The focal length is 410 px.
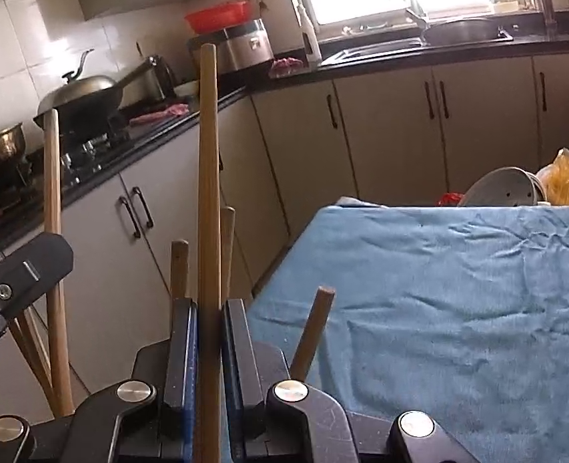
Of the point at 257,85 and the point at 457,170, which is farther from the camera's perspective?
the point at 257,85

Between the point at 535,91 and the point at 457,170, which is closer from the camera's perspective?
the point at 535,91

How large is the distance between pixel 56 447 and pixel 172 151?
3.971 ft

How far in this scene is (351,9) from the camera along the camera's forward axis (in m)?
1.830

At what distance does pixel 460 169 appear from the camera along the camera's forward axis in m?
1.397

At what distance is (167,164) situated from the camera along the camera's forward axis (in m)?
1.173

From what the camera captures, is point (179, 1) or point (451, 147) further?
point (179, 1)

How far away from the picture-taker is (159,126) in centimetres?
121.7

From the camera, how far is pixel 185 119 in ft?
4.042

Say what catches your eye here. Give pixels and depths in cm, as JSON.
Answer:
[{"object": "long handle", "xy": [208, 177], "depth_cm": 13.9}]

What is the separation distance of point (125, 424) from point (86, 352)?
1.016m

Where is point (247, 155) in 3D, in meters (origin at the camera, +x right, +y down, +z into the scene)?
(-0.140, -0.295, 1.573)

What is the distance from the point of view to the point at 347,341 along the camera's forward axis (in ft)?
1.213

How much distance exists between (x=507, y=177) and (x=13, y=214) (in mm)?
1091

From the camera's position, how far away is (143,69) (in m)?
1.068

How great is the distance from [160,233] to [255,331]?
833mm

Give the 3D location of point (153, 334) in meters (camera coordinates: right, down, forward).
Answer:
(-0.379, 0.310, 1.144)

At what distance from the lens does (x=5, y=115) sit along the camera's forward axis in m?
1.157
